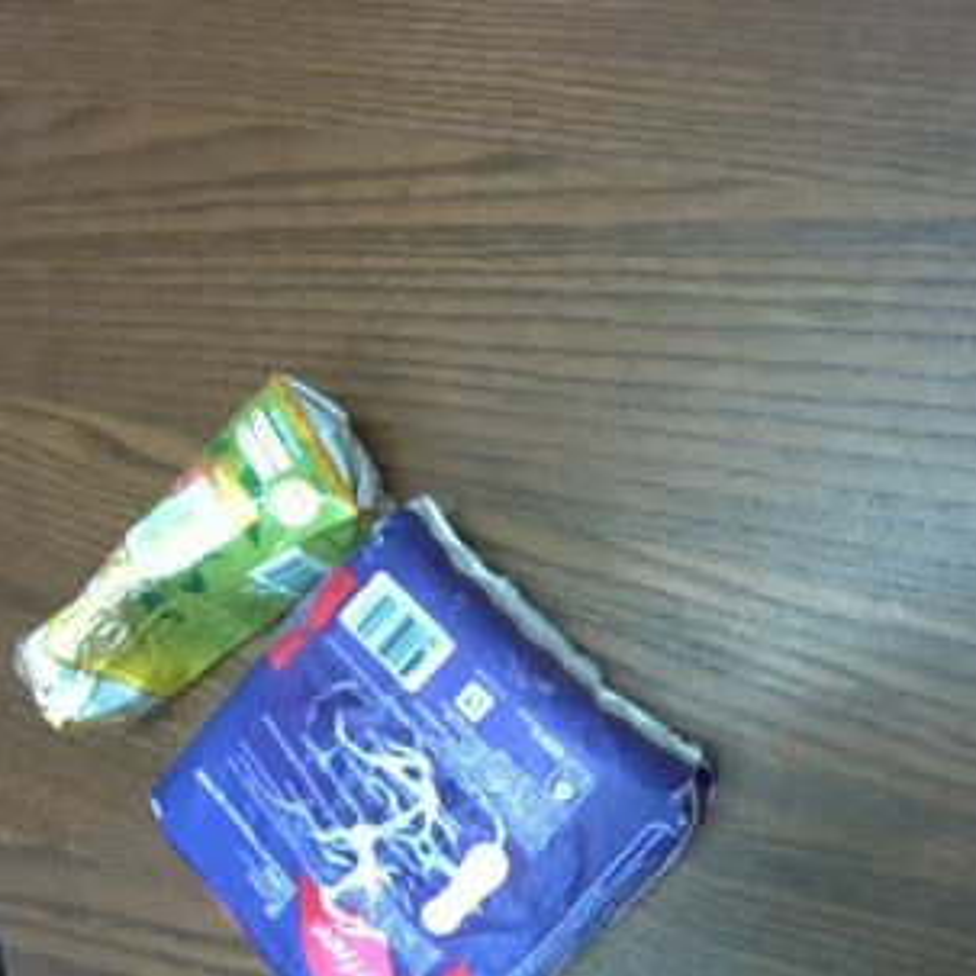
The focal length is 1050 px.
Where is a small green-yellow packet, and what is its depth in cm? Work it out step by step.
Position in the image: (194, 555)
Edges: (51, 724), (349, 426)
Span in pixels = sqrt((349 - 51)**2 + (724 - 426)**2) = 421 px
Physical span ~ 13.5 cm
Distance from the camera = focal length * physical span / span in pixels = 1050 * 13.5 / 421 = 33.7 cm
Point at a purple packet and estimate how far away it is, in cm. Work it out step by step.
Position in the image: (420, 803)
Edges: (258, 661), (574, 950)
Span in pixels = sqrt((574 - 258)**2 + (950 - 661)**2) = 428 px
Physical span ~ 12.2 cm
Distance from the camera = focal length * physical span / span in pixels = 1050 * 12.2 / 428 = 29.9 cm
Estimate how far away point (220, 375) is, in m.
0.388
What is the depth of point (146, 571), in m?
0.321
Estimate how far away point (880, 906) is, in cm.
30.4
